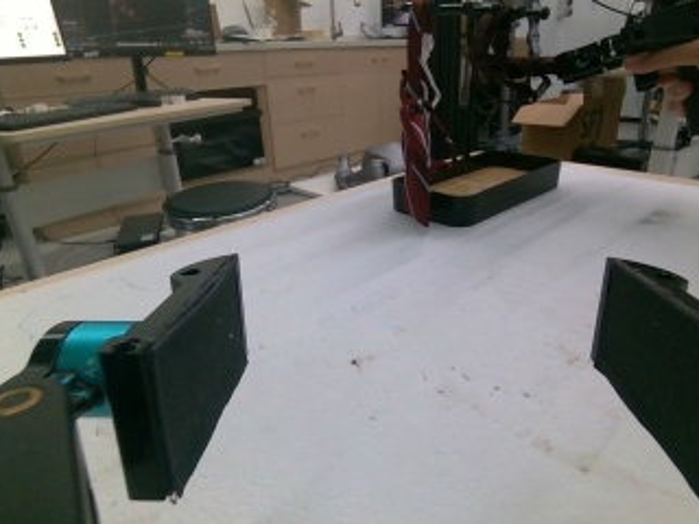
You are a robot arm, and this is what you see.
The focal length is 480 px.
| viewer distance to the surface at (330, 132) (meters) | 3.1 |
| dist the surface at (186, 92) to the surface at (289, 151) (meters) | 1.2 |
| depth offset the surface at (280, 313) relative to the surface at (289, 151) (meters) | -2.6 |
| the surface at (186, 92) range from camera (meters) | 1.8 |
